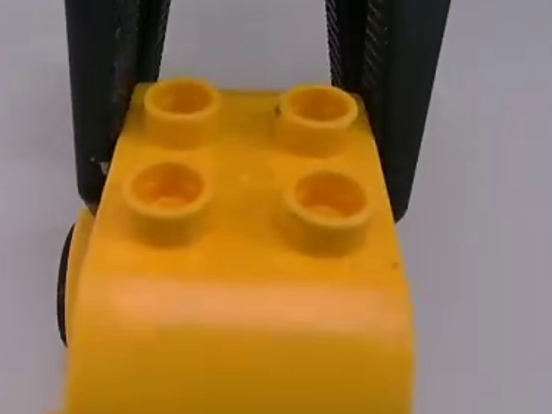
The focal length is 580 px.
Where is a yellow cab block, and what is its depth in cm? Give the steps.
Pixel: (240, 329)
Edges: (75, 293), (409, 309)
Span in pixels = √((409 − 75)² + (309 − 293)²) = 334 px
Real span ≈ 3.3 cm
Depth = focal length × real span ÷ span in pixels = 580 × 3.3 ÷ 334 = 5.7 cm
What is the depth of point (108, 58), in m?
0.071
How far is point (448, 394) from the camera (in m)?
0.117
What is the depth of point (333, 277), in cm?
5.8
